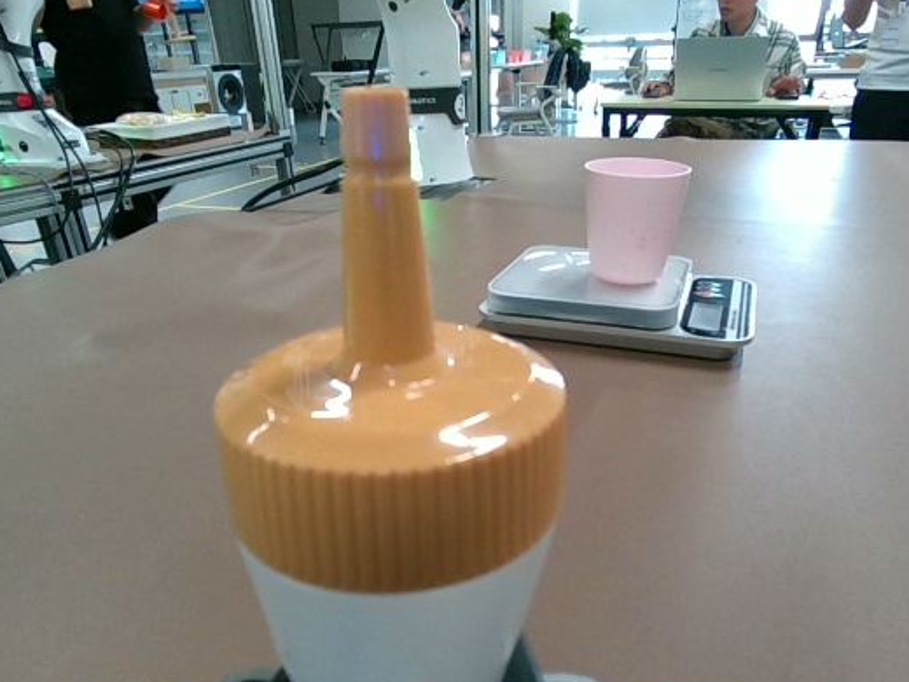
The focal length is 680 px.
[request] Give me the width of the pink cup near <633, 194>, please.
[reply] 6.5 cm
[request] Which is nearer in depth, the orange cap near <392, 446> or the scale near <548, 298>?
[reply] The orange cap
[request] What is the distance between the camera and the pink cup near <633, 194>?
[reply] 47.0 cm
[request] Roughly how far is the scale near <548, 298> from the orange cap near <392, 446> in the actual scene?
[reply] 43.7 cm
